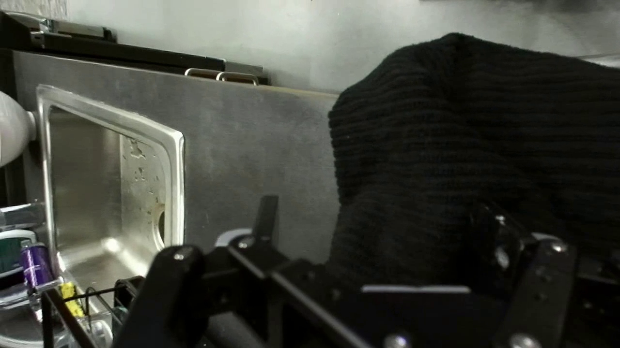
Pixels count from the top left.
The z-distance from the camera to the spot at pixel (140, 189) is 783 millimeters.
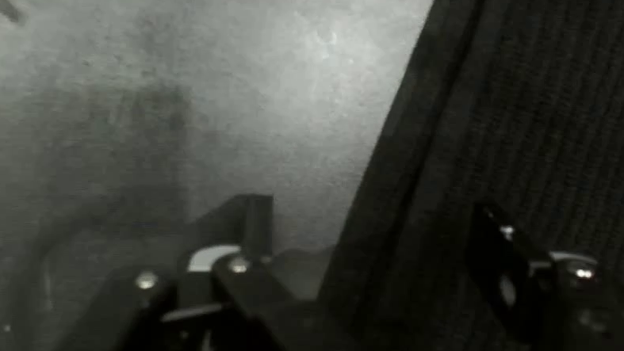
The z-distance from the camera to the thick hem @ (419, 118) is 174 millimeters.
